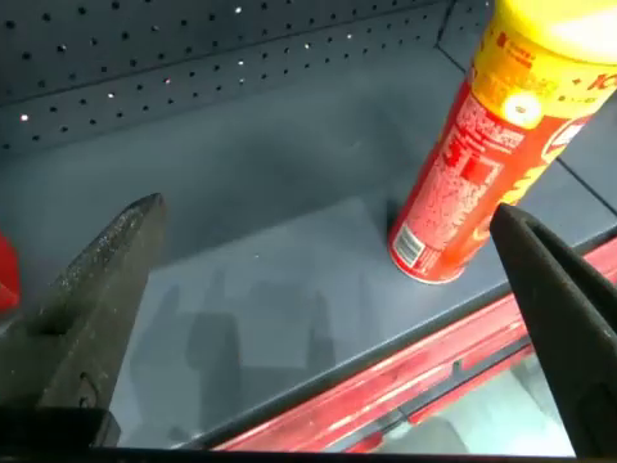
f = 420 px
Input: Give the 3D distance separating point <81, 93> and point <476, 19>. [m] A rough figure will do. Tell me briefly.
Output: Roughly 0.48 m.
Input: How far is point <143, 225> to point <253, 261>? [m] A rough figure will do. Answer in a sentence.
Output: The distance is about 0.22 m.
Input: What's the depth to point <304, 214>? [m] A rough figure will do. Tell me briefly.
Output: Estimated at 0.36 m.
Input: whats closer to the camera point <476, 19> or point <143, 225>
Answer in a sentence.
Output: Point <143, 225> sits closer.
